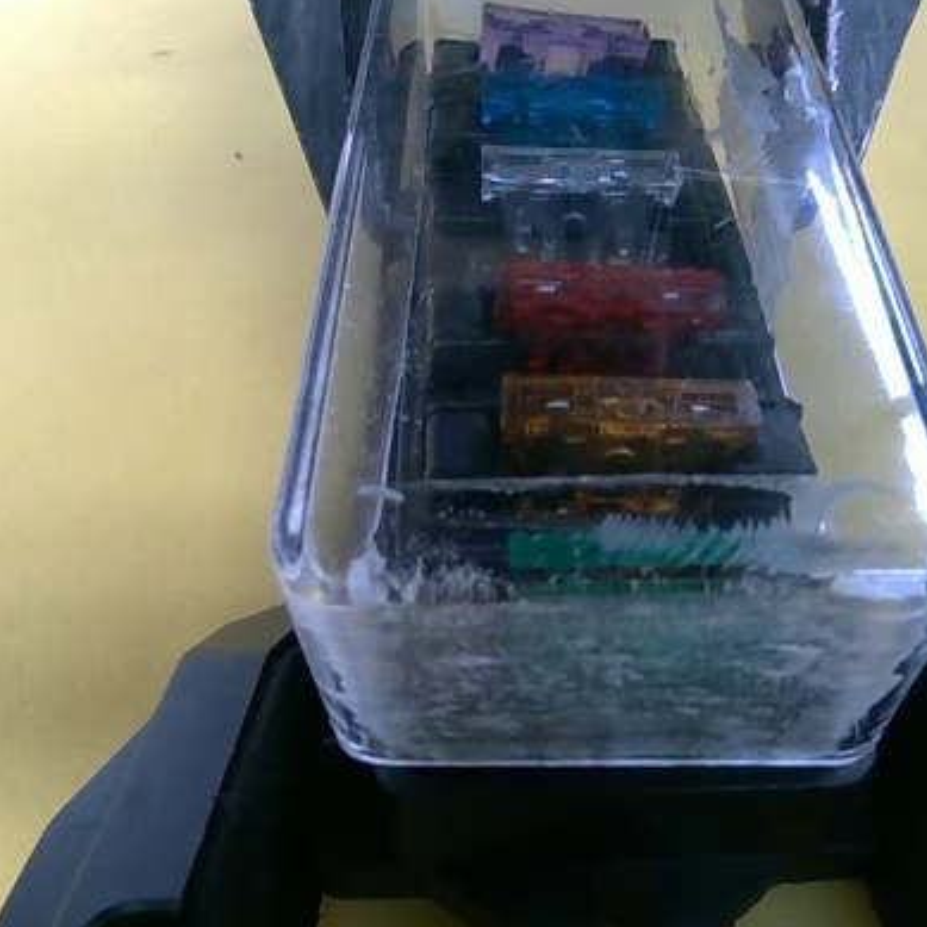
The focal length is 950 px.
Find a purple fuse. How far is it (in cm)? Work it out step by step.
Location: (530, 41)
Edge pixels: (483, 36), (646, 50)
Size in the image = sqrt((646 - 483)^2 + (50 - 36)^2) = 164 px
True size: about 1.6 cm
Depth = focal length * true size / size in the image = 950 * 1.6 / 164 = 9.3 cm
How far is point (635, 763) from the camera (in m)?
0.070
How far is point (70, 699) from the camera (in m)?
0.105
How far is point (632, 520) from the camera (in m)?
0.060
